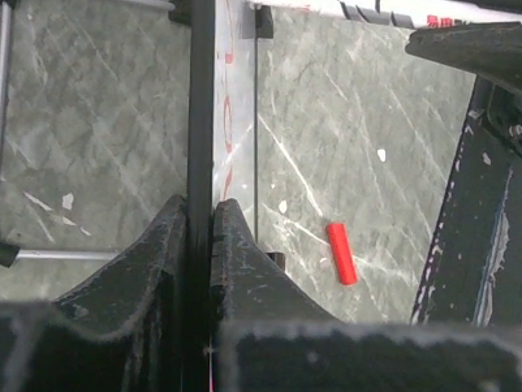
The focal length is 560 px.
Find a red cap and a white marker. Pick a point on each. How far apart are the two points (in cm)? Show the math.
Red cap: pixel (335, 231), depth ≈ 38.1 cm
White marker: pixel (408, 11), depth ≈ 16.5 cm
Difference across the image ≈ 10.0 cm
Depth difference = 38.1 − 16.5 = 21.6 cm
Straight-line distance = √(difference across the image² + depth difference²) = √(10.0² + 21.6²) = 23.8 cm
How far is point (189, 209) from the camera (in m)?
0.126
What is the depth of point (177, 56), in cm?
35.4
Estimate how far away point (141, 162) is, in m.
0.325
